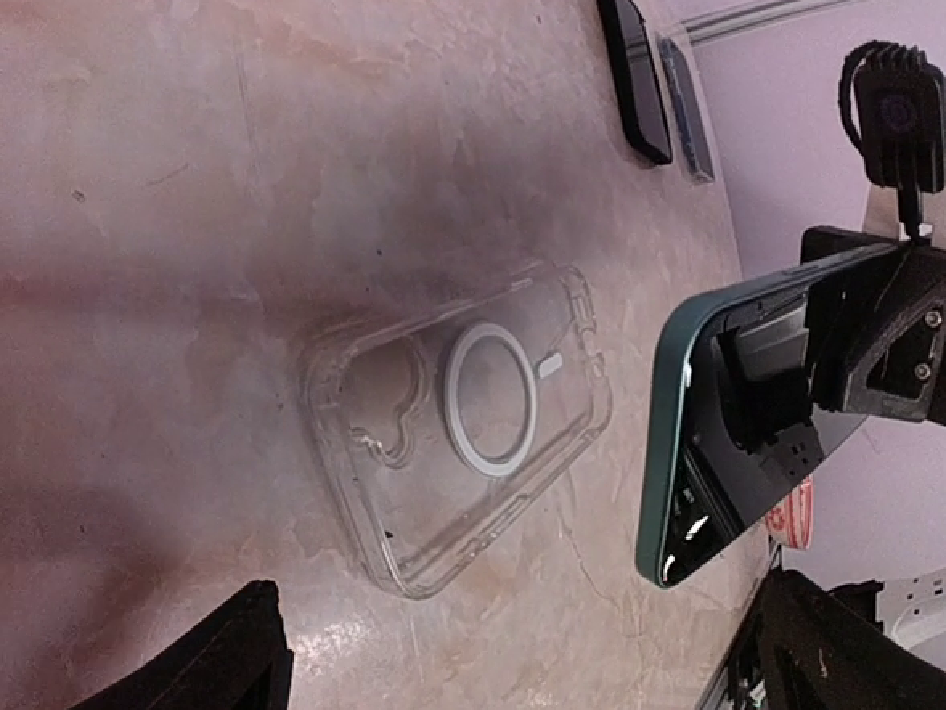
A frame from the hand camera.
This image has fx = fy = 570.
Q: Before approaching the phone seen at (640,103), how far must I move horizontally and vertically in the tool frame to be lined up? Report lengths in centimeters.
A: 8.9 centimetres right, then 6.9 centimetres up.
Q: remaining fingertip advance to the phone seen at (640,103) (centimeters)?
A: Approx. 34.6 centimetres.
